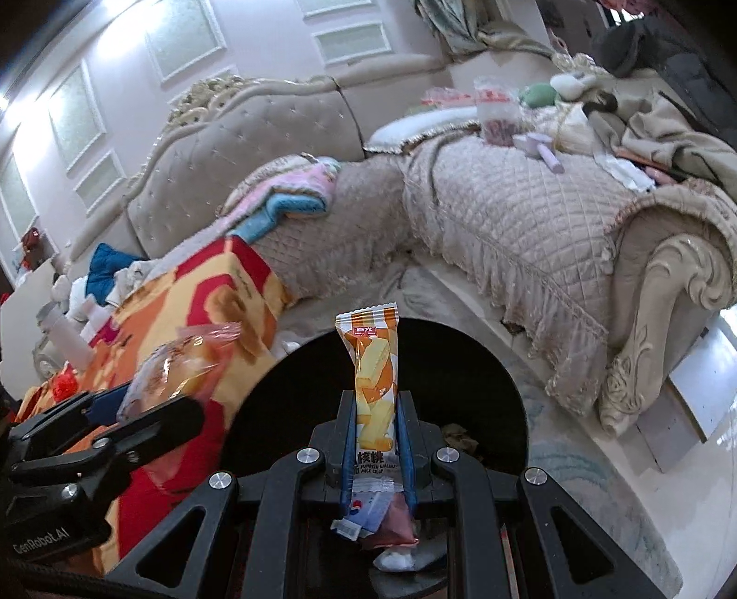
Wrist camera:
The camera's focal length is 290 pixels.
Compute the depth of the slim orange wafer wrapper at [373, 370] in camera coordinates. (in cm)
~12.0 cm
Given 37 cm, is the blue-and-white wrapper at [364, 514] nearer the camera than that? Write 1 for yes and 0 for no.
1
Depth reading at point [437, 257] in cm?
~113.4 cm
hey which is further back, point [331, 213] or point [257, 153]
point [257, 153]
The blue-and-white wrapper at [364, 514] to point [566, 118], how far in cm?
~109.8 cm
